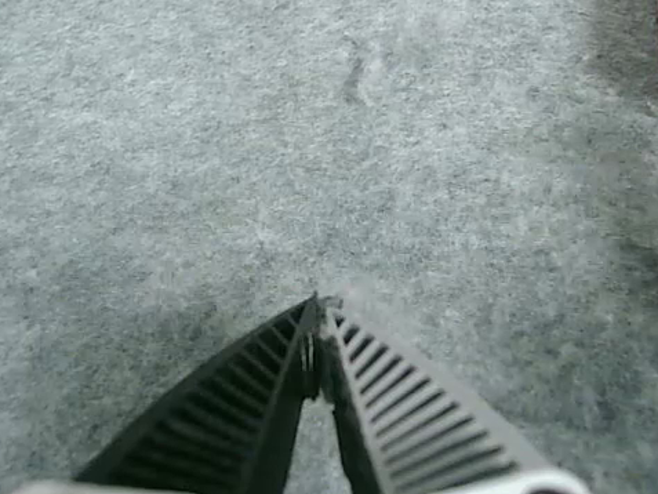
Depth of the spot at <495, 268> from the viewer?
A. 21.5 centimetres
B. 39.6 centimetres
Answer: A.
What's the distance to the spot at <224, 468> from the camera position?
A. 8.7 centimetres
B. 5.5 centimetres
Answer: A.
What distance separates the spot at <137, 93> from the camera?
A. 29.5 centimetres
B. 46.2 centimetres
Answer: A.
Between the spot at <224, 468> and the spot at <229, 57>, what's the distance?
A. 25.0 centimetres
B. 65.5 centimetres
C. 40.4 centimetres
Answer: A.
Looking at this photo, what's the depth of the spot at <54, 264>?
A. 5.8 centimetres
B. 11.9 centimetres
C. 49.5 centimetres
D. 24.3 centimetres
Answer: D.
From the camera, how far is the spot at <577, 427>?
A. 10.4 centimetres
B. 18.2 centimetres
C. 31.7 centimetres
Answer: B.
